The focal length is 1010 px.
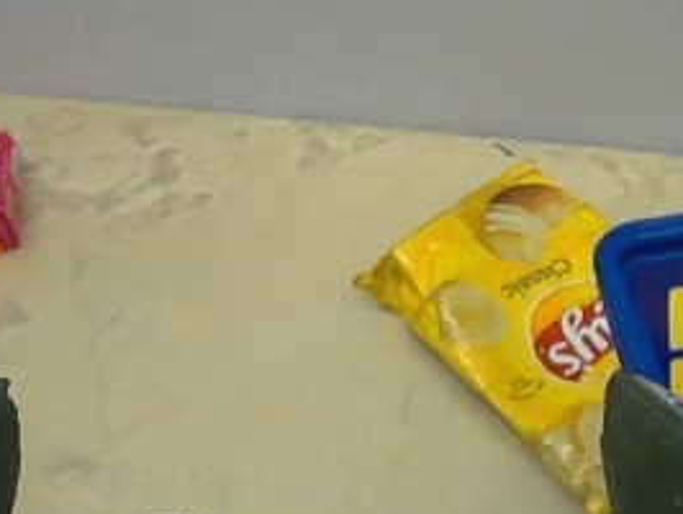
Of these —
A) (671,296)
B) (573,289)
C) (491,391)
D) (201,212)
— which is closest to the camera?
(671,296)

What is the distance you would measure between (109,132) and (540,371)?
45.1cm

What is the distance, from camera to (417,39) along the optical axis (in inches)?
29.73

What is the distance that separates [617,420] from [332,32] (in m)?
0.67

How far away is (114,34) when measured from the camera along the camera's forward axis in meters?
0.85

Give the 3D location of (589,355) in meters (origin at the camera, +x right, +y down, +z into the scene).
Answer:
(0.147, 0.059, 0.603)

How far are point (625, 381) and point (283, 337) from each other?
541 mm

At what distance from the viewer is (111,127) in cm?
87.3

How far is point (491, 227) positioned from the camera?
2.225ft

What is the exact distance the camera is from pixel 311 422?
623mm

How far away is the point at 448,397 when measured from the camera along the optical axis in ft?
2.04

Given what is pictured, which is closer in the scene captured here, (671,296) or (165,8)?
(671,296)

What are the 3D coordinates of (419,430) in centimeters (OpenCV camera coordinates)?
(4.7, 10.4, 60.9)

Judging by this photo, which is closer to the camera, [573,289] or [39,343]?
[573,289]

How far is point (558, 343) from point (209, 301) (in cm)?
24.4

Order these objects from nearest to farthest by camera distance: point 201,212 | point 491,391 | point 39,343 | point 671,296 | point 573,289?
1. point 671,296
2. point 491,391
3. point 573,289
4. point 39,343
5. point 201,212

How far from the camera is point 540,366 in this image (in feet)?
1.98

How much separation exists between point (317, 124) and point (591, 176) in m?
0.23

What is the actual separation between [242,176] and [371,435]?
0.27 m

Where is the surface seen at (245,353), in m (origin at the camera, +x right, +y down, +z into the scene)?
(-0.064, 0.064, 0.671)

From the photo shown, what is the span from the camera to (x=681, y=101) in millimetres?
721

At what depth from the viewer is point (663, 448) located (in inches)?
4.83
